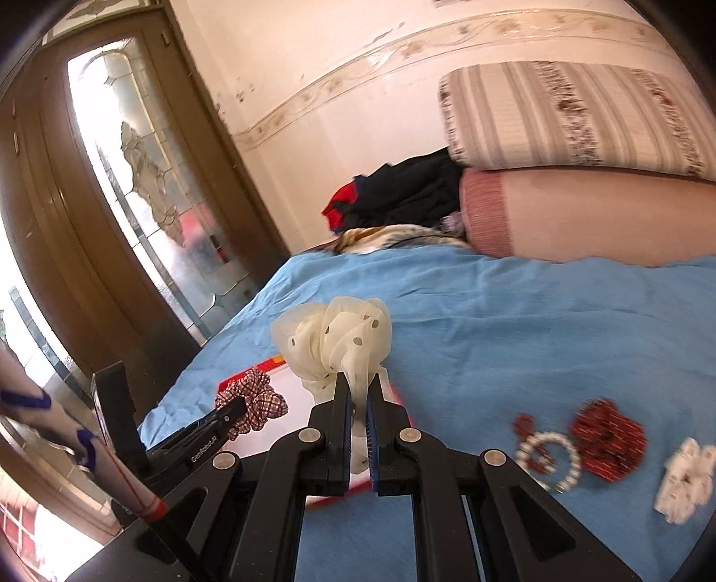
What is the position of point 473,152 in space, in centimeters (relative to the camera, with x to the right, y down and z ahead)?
(22.4, -29.3, 41.8)

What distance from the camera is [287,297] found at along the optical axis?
67.1 centimetres

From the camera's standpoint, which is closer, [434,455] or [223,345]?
[434,455]

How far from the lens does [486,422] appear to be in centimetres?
25.4

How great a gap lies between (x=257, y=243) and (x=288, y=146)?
44.0 cm

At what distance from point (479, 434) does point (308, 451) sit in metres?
0.246

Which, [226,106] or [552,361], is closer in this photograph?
[552,361]

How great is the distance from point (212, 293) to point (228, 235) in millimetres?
247

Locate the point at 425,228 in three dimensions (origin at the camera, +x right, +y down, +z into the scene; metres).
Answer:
(0.167, -0.185, 0.600)

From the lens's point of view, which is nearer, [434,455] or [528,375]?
[434,455]

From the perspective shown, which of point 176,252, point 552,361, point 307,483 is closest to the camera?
point 307,483

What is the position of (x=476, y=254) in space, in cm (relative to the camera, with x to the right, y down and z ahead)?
(25.6, -11.3, 52.4)

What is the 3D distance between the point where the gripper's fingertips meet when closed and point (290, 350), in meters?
0.042

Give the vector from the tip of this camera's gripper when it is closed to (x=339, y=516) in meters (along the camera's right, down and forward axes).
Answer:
(-0.016, 0.175, 0.093)

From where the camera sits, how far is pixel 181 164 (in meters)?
0.803

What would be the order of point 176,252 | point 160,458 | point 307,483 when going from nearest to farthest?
point 307,483, point 160,458, point 176,252

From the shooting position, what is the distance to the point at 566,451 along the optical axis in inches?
7.20

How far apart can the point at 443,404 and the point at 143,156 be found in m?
1.173

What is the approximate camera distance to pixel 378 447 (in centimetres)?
7.4

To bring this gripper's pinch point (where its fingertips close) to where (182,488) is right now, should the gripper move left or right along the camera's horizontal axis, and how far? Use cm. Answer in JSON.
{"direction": "left", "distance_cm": 4.7}

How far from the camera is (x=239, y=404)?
248mm

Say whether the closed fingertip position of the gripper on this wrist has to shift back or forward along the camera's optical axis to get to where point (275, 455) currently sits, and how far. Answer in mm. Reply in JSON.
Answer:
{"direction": "back", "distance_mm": 62}

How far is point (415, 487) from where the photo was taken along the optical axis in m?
0.065

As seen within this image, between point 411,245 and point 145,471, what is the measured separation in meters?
0.618

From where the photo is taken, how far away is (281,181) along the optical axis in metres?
1.105

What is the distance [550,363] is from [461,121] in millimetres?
454

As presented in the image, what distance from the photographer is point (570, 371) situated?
9.45 inches
